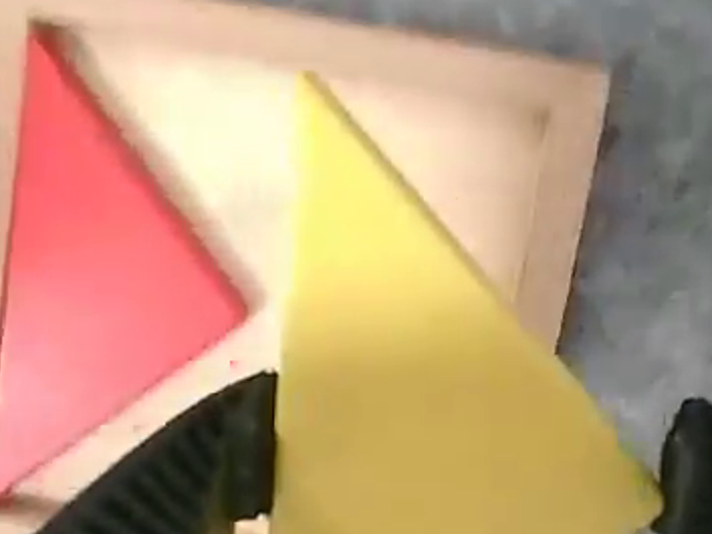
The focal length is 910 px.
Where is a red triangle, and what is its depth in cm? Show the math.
Position in the image: (91, 281)
Edge pixels: (6, 265), (237, 288)
Apparent size = sqrt((237 - 6)^2 + (288 - 265)^2) = 232 px
True size: about 4.9 cm
Depth = focal length * true size / apparent size = 910 * 4.9 / 232 = 19.2 cm
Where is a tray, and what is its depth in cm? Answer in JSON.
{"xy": [571, 174], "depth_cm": 18.4}
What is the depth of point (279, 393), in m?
0.116
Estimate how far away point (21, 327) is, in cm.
19.6
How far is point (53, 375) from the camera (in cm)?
19.7
